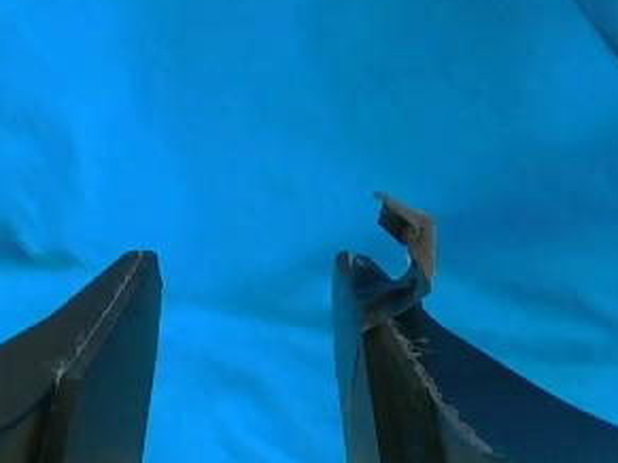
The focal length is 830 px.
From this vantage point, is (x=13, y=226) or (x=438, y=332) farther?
(x=13, y=226)

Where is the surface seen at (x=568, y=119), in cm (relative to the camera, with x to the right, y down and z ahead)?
(6.0, -2.6, 19.4)

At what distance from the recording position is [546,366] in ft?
0.724

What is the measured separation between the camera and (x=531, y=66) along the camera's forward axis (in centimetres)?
19.1

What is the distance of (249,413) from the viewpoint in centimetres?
27.5

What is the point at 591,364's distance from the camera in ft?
0.706

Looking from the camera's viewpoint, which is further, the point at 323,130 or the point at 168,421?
the point at 168,421

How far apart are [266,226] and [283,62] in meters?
0.049

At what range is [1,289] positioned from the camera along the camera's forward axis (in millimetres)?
310

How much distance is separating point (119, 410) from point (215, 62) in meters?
0.135

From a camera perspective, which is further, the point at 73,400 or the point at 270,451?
the point at 270,451

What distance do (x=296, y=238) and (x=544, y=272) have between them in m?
0.068

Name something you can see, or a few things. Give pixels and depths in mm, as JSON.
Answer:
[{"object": "cloth", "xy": [277, 26], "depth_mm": 212}]

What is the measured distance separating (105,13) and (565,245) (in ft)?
0.458

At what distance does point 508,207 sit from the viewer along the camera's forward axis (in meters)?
0.209

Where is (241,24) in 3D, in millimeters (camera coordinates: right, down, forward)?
(-18, -54, 215)

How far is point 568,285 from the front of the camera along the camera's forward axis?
0.209m

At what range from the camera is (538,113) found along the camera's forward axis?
0.196 m
